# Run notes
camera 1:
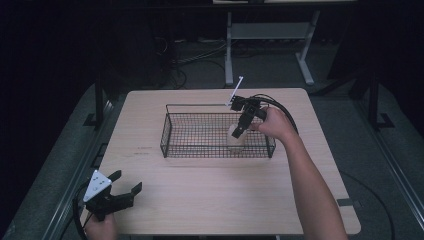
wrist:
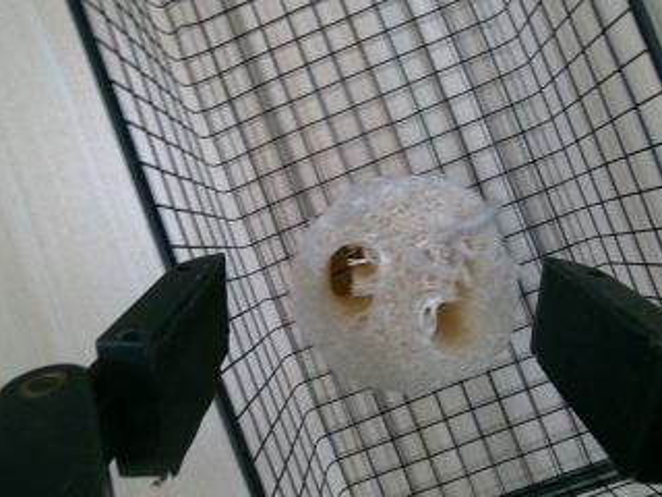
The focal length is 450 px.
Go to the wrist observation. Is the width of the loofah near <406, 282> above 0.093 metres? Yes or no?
No.
